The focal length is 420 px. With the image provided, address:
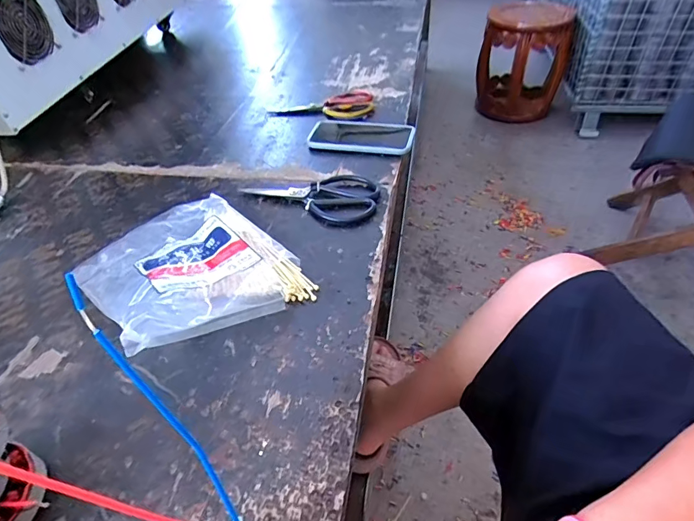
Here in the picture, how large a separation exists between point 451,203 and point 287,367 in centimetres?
111.6

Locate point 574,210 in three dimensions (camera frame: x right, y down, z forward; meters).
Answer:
(0.719, -0.158, 1.328)

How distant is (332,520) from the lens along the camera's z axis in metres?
0.313

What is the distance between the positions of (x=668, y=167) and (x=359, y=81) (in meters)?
0.695

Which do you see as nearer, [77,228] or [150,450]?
[150,450]

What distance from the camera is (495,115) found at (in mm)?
1669

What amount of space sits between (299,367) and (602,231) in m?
1.210

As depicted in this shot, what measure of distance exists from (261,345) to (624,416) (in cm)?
35.9

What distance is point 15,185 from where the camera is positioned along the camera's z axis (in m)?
0.659

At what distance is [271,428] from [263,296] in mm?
146

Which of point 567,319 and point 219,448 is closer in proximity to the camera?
point 219,448

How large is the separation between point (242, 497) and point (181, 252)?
281 millimetres

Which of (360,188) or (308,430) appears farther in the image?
(360,188)

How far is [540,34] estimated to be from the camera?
1.457 metres

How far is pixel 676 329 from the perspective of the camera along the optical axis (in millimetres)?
1041

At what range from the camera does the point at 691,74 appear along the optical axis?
140.7 centimetres

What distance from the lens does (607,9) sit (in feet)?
4.266

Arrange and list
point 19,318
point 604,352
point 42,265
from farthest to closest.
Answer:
point 42,265 → point 19,318 → point 604,352

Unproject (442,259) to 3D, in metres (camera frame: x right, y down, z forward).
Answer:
(0.284, -0.002, 1.242)

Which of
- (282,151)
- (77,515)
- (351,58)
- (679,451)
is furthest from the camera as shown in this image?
(351,58)

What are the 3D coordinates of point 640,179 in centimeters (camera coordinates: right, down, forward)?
(71.1, -19.5, 101.7)

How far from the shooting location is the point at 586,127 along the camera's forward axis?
1565 mm

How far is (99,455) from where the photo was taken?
36.0cm
